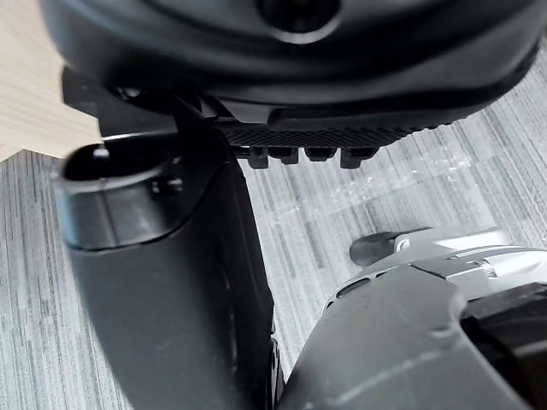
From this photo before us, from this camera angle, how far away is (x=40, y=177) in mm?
963

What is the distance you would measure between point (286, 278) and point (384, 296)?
2.009ft

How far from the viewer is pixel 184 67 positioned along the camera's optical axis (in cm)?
4.4

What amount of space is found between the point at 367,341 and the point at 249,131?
0.199 feet

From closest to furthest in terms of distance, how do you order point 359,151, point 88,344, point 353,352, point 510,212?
point 353,352 → point 359,151 → point 510,212 → point 88,344

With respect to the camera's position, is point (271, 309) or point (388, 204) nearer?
point (271, 309)

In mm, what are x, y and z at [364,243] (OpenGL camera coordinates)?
(199, -78, -601)

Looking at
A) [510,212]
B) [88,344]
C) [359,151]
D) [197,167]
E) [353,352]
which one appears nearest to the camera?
[197,167]

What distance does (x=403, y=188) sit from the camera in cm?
61.8

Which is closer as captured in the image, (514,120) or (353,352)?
(353,352)

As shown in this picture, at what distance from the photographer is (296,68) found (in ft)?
0.155

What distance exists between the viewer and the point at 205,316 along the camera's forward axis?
0.146 feet

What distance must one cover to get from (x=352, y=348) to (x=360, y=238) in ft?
1.948

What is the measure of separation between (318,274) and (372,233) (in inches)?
6.61

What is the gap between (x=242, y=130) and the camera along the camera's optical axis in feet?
0.225

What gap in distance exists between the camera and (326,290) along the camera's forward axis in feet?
2.115

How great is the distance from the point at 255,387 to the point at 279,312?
662 millimetres

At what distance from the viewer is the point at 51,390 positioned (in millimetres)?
828

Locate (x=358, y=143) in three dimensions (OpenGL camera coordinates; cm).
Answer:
(2.6, 2.2, -8.3)

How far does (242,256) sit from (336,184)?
25.15 inches

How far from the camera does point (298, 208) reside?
2.257 feet

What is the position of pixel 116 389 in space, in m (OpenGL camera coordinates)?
(-0.481, -0.532, -0.759)
